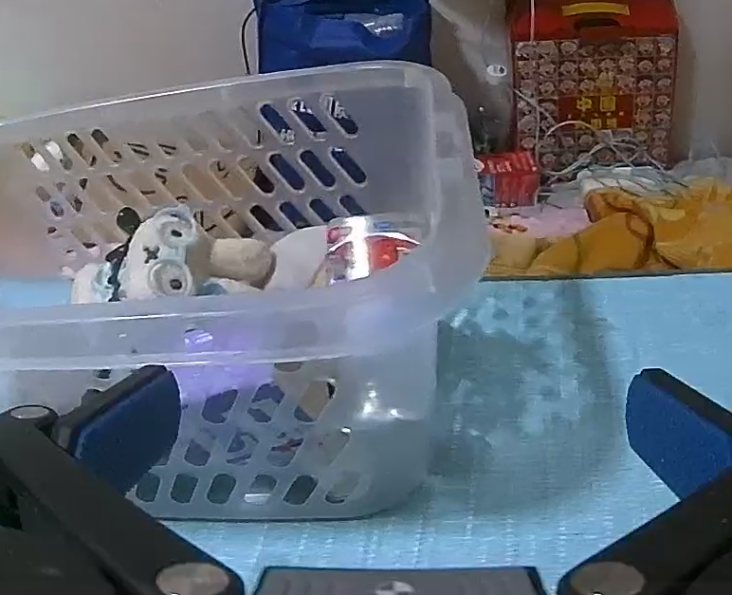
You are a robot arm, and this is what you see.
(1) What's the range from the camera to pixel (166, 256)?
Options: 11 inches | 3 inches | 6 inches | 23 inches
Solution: 11 inches
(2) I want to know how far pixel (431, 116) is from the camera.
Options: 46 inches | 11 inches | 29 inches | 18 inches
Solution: 11 inches
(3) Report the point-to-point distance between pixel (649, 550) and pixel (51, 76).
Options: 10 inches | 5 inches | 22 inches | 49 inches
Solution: 49 inches
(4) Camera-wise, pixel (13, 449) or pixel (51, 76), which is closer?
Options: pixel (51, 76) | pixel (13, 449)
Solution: pixel (13, 449)
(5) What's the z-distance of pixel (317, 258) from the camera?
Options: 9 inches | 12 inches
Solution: 12 inches
